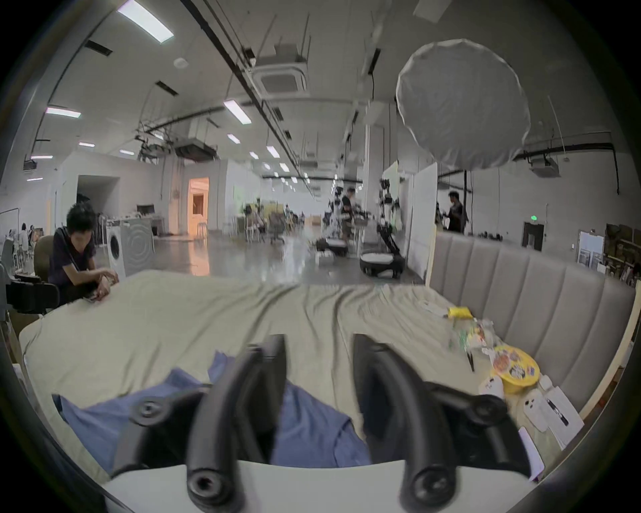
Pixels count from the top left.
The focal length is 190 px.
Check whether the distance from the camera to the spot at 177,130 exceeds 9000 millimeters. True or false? false
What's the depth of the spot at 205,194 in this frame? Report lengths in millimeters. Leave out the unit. 6336
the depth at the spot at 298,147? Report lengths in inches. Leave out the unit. 285.5
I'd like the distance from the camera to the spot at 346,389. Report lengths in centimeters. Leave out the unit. 37.2
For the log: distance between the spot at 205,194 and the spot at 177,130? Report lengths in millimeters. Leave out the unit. 2902
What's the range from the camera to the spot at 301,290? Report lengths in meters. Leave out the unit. 0.965
